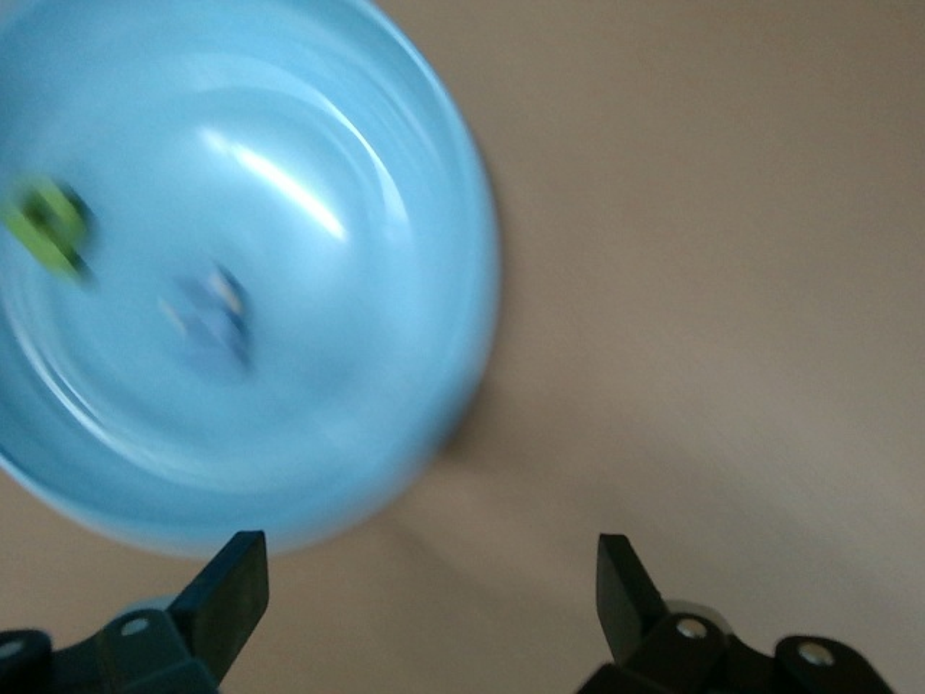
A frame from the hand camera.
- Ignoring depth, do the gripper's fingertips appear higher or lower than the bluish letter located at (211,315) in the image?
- In the image, the gripper's fingertips appear lower than the bluish letter located at (211,315).
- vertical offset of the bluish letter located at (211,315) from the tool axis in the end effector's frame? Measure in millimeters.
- Move the gripper 72 millimeters up.
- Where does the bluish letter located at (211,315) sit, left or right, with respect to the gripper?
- Pretty sure it's left.
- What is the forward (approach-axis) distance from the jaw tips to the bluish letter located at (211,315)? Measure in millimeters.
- About 43 millimeters, forward only.
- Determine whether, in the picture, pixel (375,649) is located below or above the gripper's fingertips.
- Pixel (375,649) appears below the gripper's fingertips in the picture.
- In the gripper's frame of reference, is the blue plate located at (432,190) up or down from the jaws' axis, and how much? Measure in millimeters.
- You'd move 115 millimeters up.
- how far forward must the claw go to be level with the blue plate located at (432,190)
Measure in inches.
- Still 1.4 inches.
